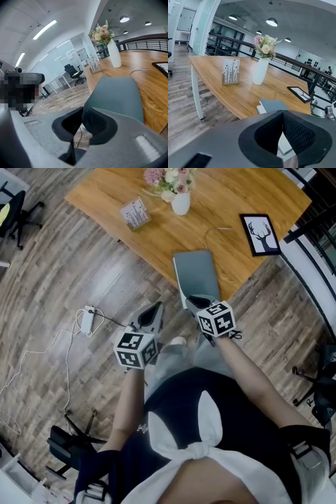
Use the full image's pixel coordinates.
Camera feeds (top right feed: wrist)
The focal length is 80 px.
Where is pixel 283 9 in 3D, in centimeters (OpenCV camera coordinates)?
(116.4, -352.6, 243.4)

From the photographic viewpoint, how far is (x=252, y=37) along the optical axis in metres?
6.019

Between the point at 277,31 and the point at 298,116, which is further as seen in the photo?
the point at 277,31

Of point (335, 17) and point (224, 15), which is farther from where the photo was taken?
point (224, 15)

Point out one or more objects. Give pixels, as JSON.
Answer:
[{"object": "notebook", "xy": [273, 105]}]

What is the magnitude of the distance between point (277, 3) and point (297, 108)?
4176mm

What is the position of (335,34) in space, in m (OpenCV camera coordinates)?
(3.930, -2.526, 1.742)

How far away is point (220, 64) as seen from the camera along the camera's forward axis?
0.665 meters

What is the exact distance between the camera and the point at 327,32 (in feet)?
6.796

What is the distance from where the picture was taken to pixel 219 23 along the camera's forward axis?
4.352 m

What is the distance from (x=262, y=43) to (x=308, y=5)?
3.511m

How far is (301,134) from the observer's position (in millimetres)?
61

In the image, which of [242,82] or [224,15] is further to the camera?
[224,15]

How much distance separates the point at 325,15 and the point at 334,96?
3422mm

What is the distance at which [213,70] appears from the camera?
552mm

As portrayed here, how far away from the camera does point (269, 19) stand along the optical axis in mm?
2466

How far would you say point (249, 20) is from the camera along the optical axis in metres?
4.672

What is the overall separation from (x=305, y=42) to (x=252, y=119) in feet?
19.355
